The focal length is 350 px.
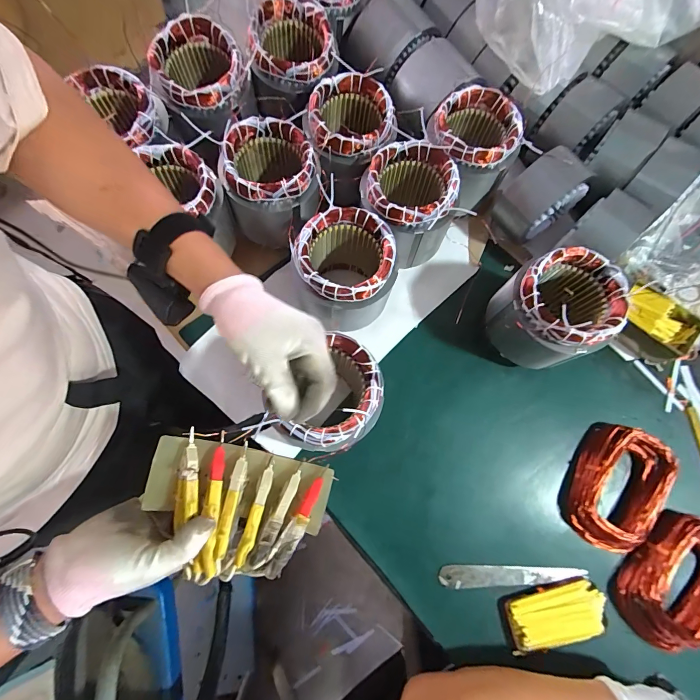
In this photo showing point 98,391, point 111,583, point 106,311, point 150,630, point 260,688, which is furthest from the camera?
point 260,688

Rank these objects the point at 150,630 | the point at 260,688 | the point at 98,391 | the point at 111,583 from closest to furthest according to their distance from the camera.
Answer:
the point at 111,583 < the point at 98,391 < the point at 150,630 < the point at 260,688

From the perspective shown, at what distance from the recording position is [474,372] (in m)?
0.616

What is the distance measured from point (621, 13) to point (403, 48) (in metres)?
0.336

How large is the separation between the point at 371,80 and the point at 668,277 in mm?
638

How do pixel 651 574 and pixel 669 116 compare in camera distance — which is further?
pixel 669 116

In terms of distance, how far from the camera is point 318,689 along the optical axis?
3.716ft

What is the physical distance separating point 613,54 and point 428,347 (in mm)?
654

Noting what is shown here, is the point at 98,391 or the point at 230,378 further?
the point at 230,378

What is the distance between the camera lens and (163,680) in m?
0.586

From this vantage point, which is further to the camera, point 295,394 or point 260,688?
point 260,688

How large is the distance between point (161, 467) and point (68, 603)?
0.378 ft

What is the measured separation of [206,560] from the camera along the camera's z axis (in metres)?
0.321

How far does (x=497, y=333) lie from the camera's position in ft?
1.822

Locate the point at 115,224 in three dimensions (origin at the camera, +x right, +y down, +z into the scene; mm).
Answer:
(-206, -110, 307)

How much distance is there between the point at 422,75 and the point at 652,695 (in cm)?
99.2

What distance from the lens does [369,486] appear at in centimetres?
57.1

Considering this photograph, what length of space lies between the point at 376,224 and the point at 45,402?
0.432 meters

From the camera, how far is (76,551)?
0.296 meters

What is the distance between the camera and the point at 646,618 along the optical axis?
20.97 inches

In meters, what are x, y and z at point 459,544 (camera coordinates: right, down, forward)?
(0.171, 0.304, 0.547)

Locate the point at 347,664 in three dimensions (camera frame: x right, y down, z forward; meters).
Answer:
(-0.008, 1.052, 1.173)

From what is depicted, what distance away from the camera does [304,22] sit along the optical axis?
606 mm
